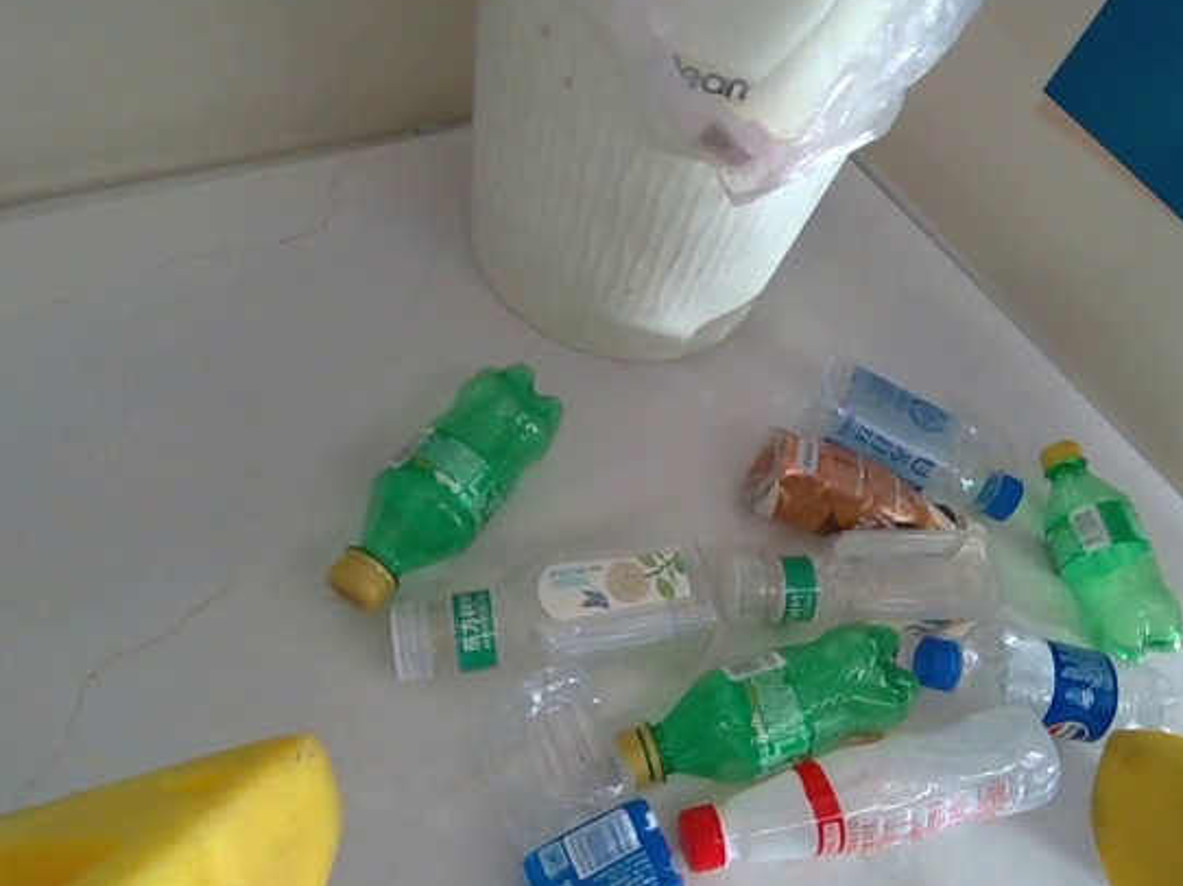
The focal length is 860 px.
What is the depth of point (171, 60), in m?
0.529
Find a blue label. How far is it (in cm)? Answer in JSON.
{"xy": [603, 873], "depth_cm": 36.0}
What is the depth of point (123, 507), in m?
0.441
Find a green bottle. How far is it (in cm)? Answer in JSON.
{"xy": [765, 712], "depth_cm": 42.7}
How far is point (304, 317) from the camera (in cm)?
53.7
